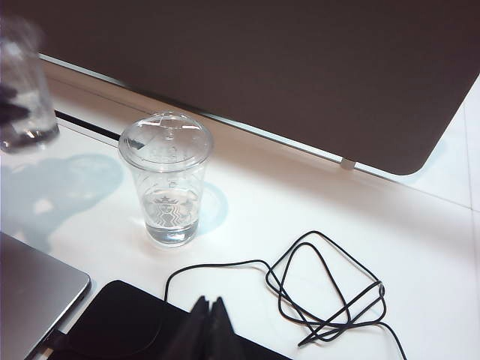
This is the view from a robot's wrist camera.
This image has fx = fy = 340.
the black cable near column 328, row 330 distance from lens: 376 millimetres
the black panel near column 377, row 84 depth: 454 millimetres
